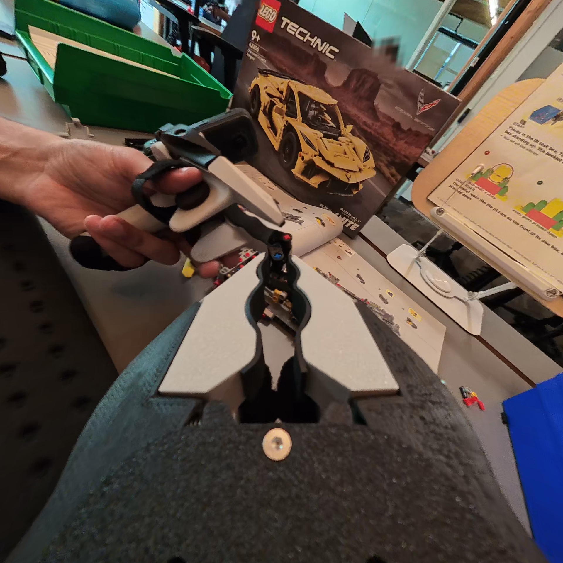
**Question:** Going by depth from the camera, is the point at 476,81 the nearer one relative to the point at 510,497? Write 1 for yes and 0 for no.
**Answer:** 0

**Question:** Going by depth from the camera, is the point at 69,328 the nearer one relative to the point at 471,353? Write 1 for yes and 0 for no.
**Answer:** 1

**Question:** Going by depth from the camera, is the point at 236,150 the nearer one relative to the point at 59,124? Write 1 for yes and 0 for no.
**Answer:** 1

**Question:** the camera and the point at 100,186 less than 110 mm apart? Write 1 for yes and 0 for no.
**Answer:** 0

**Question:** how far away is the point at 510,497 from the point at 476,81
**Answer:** About 2625 mm apart.

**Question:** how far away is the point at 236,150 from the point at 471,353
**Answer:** I get 482 mm.

